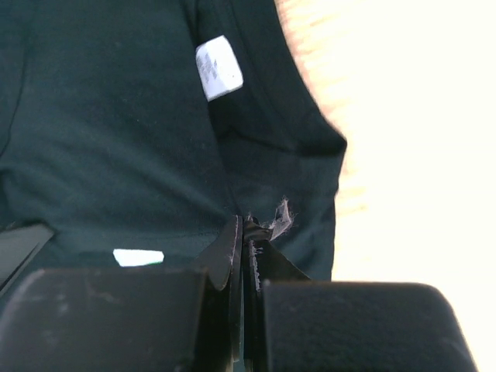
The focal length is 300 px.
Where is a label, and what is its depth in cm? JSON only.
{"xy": [218, 67], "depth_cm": 18.3}
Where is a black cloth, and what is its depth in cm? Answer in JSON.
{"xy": [117, 139], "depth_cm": 21.1}
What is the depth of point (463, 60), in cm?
15.8
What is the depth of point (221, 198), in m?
0.214
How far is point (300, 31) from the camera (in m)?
0.168
